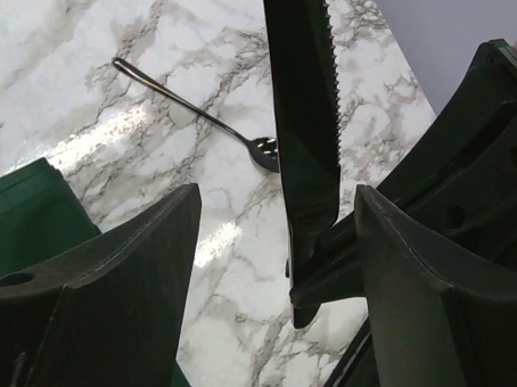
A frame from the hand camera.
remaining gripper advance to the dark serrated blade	2.9 centimetres
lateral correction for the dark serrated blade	Right by 0.7 centimetres
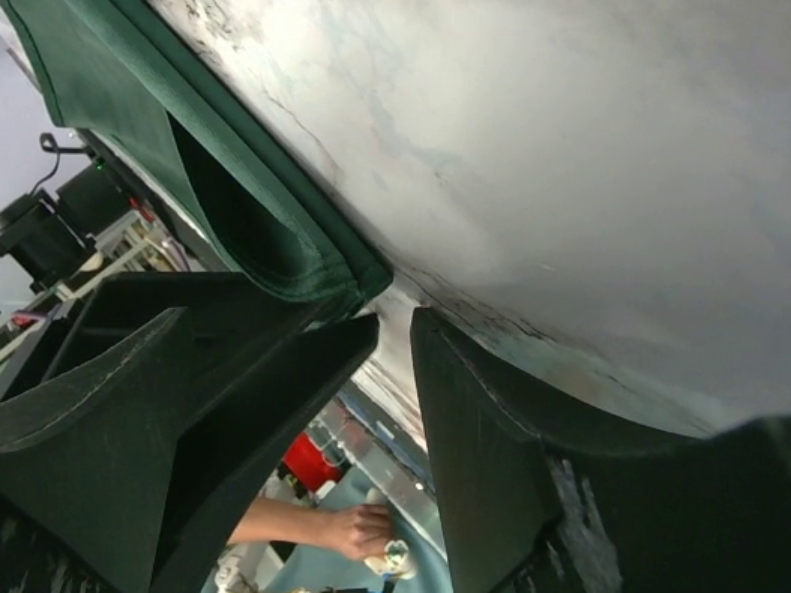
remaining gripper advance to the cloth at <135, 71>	5.0 centimetres
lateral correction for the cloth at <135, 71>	Left by 4.2 centimetres
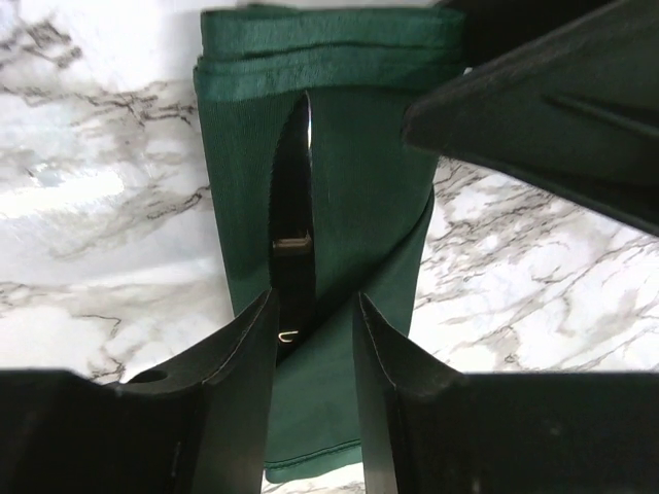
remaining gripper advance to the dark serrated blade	2.8 centimetres
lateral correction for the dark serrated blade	Left by 0.9 centimetres
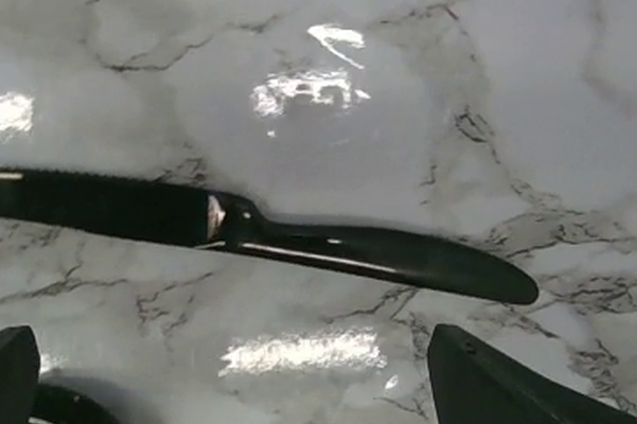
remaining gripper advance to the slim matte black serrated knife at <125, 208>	7.1 centimetres
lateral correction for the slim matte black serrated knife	Left by 3.5 centimetres
